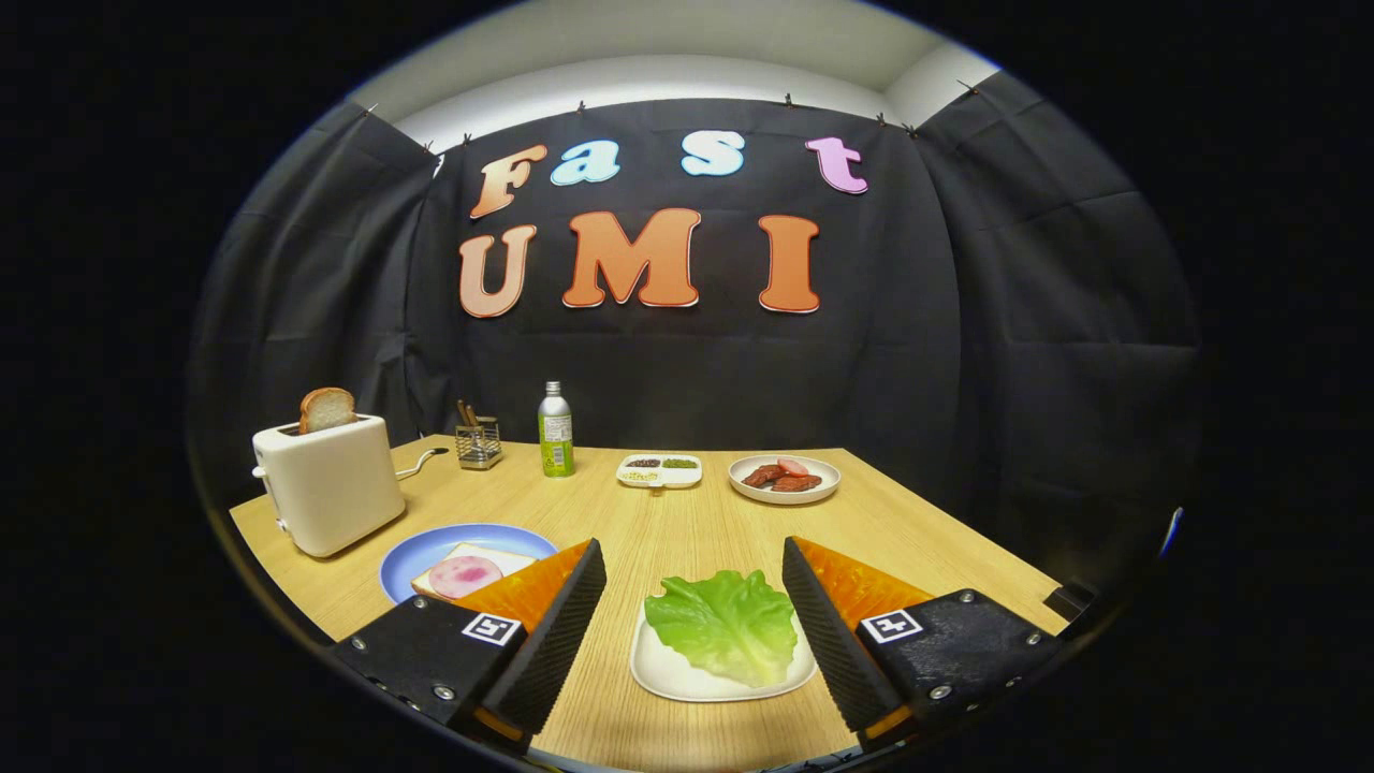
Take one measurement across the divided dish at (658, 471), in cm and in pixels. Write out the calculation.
Actual span ~ 16.3 cm
Edges: (616, 471), (702, 471)
Apparent span = 702 - 616 = 86 px
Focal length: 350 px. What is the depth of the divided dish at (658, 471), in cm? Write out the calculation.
Distance from the camera = focal length * actual span / apparent span = 350 * 16.3 / 86 = 66.3 cm
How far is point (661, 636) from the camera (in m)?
0.21
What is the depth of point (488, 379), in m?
0.95
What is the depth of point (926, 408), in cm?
79.6
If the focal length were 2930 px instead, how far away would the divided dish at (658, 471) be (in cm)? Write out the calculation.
Distance from the camera = focal length * actual span / apparent span = 2930 * 16.3 / 86 = 555.3 cm
